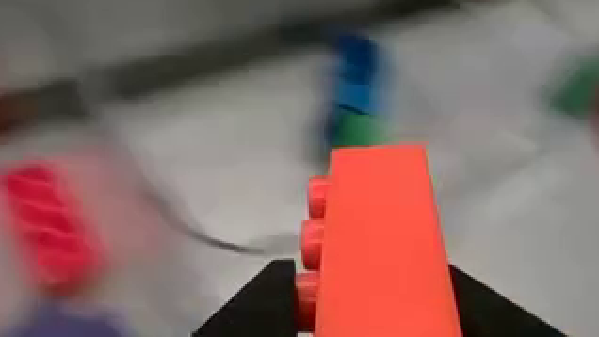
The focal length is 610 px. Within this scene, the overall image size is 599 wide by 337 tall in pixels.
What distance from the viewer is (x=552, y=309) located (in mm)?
364

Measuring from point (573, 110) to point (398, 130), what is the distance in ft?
0.50

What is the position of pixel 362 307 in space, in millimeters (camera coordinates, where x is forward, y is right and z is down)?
(82, 8, 19)

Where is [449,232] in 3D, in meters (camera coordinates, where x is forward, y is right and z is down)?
(0.377, 0.092, 0.040)

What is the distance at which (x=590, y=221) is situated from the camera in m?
0.41

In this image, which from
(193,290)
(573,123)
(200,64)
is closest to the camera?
(193,290)

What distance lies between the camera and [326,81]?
1.375 ft

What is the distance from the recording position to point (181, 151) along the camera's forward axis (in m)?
0.36

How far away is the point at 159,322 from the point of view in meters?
0.30

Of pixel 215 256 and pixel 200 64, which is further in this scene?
pixel 200 64

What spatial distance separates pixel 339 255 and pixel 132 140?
0.919ft

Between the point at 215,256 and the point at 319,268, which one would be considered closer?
the point at 319,268

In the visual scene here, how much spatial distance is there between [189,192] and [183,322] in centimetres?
7.6

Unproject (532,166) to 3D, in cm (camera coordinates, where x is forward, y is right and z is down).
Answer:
(42.8, 16.1, -0.1)

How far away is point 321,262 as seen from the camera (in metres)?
0.10

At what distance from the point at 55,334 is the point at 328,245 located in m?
0.21

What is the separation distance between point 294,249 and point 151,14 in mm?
187

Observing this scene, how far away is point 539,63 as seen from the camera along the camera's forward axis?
1.629ft

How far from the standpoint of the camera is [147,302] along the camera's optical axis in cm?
30.2

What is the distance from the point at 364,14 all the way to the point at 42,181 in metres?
0.27

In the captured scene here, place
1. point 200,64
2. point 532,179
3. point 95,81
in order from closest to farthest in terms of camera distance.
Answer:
point 95,81 < point 200,64 < point 532,179

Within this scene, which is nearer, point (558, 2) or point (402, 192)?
point (402, 192)

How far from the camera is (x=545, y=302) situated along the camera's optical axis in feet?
1.20
